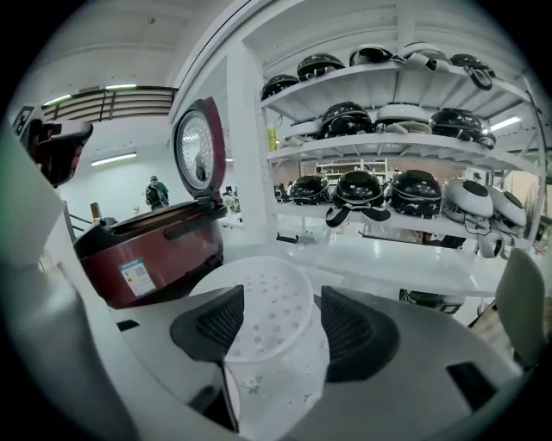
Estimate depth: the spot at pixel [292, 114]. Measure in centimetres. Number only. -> 101.9
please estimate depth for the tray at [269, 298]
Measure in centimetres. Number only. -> 24.7
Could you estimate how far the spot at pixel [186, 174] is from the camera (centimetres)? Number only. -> 38.8
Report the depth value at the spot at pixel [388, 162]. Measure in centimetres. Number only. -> 411.5
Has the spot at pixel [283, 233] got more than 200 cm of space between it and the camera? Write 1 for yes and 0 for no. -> 0
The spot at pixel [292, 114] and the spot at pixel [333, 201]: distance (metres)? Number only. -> 0.914
